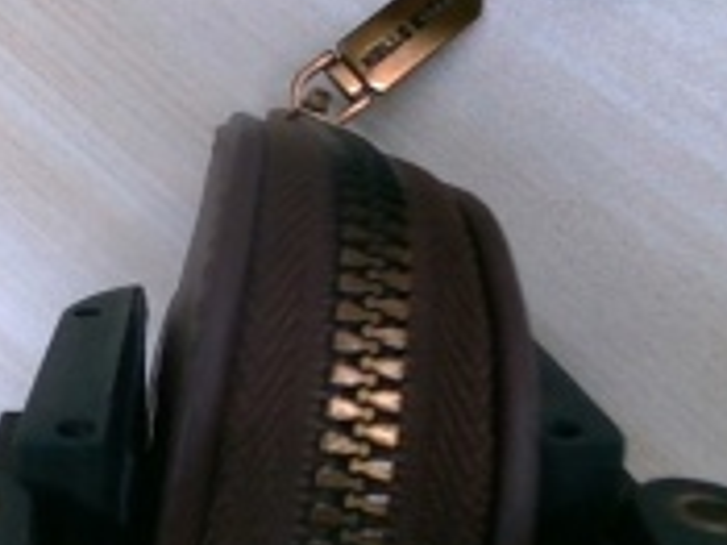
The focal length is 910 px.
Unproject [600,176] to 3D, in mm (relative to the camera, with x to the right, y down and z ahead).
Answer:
(34, -14, 142)

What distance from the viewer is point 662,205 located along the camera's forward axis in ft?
0.47

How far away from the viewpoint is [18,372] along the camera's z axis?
6.12 inches

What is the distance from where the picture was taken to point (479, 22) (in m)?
0.14

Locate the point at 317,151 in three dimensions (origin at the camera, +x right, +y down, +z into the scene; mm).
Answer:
(-5, -12, 90)

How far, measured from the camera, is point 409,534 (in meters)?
0.07

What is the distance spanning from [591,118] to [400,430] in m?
0.08

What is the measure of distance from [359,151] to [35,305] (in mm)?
86

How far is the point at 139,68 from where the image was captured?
0.14 m

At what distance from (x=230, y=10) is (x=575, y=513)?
0.10m

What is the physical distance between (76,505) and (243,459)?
0.64 inches

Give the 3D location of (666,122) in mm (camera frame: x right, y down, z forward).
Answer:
(42, -21, 140)

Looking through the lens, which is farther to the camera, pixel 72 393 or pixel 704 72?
pixel 704 72

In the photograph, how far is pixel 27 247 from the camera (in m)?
0.15

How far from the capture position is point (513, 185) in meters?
0.14

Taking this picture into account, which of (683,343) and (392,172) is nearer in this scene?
(392,172)

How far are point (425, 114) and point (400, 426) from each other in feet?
0.26

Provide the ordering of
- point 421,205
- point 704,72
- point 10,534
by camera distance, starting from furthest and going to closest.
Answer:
point 704,72
point 421,205
point 10,534

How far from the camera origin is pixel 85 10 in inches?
5.65

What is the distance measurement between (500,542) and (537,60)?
86 mm

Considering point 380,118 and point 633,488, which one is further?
point 380,118

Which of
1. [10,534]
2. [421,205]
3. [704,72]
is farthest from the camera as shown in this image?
[704,72]

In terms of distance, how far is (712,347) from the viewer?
5.71 inches
